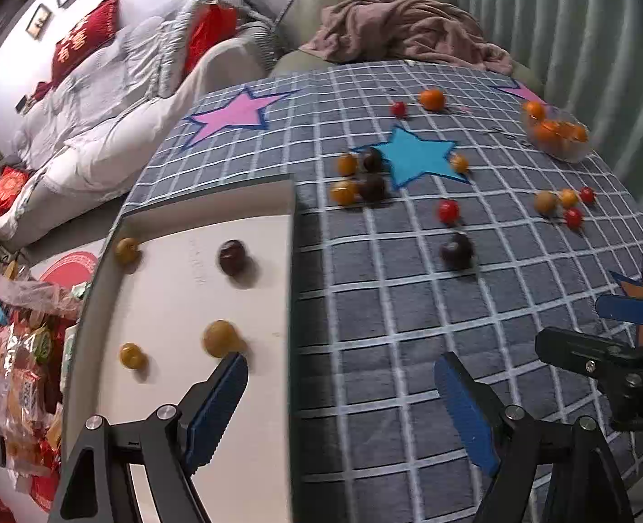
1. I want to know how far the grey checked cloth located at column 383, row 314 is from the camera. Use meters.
0.190 m.
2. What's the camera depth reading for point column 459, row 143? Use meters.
0.299 m.
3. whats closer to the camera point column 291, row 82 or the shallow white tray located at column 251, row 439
The shallow white tray located at column 251, row 439.
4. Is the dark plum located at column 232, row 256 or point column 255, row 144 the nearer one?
The dark plum located at column 232, row 256.
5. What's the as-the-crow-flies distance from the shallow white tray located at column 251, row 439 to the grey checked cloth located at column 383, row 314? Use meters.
0.124 m.
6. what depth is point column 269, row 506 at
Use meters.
0.122 m.
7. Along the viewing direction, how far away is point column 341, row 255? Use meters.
0.222 m.
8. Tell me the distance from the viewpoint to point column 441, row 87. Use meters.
0.409 m.
